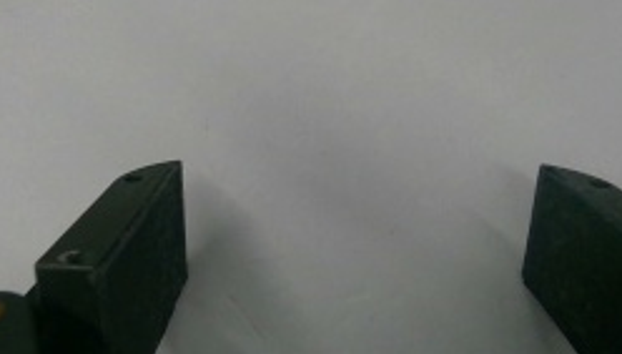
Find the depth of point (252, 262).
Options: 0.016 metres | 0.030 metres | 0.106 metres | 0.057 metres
0.106 metres
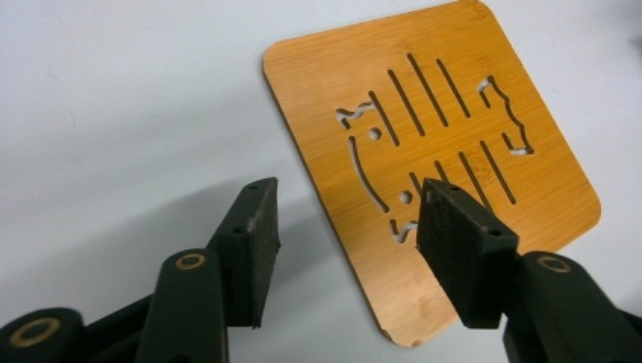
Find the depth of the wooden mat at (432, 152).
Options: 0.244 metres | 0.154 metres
0.154 metres
